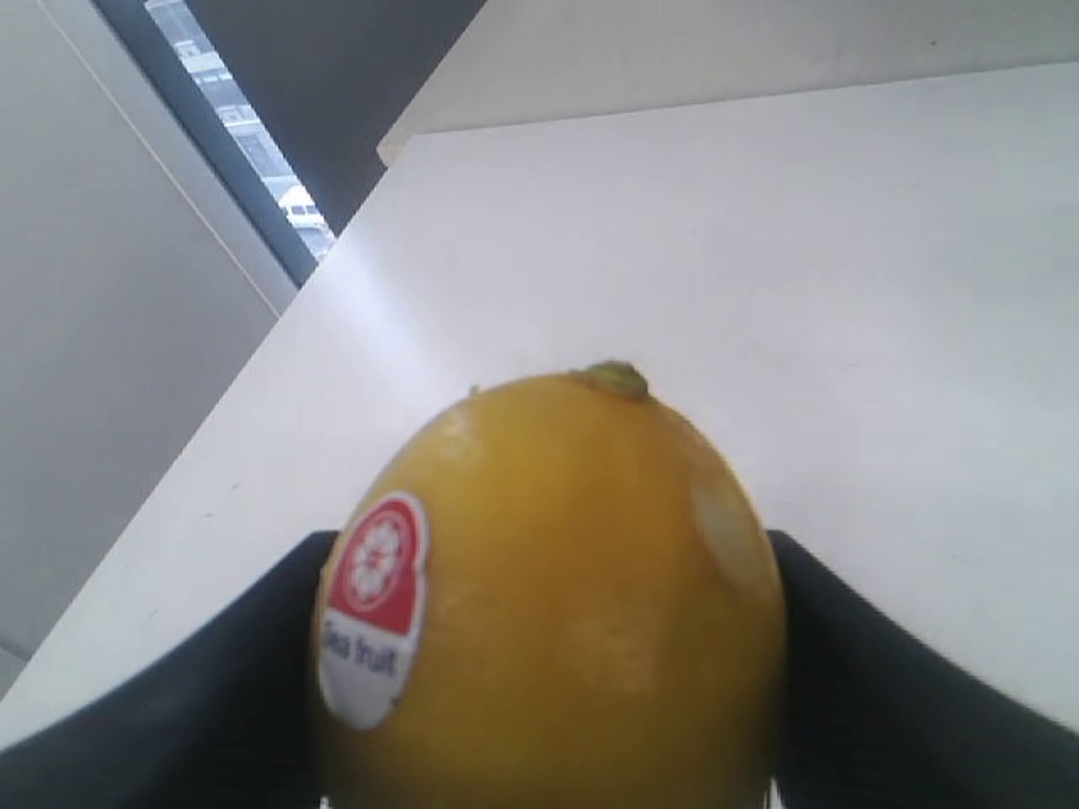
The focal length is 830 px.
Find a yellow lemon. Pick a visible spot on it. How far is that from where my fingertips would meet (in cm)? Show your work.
Where the fingertips would meet: pixel (548, 588), depth ≈ 12.0 cm
Yellow lemon: pixel (548, 631), depth ≈ 7.9 cm
Ahead = object depth − fingertip depth = 7.9 − 12.0 = -4.1 cm
Right of the fingertips ≈ -0.1 cm
Down from the fingertips ≈ -0.7 cm
Total distance = √(ahead² + right² + down²) = √((-4.1)² + (-0.1)² + (-0.7)²) = 4.2 cm
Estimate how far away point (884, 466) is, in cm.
41.8
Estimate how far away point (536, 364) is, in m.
0.567
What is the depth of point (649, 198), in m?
0.662
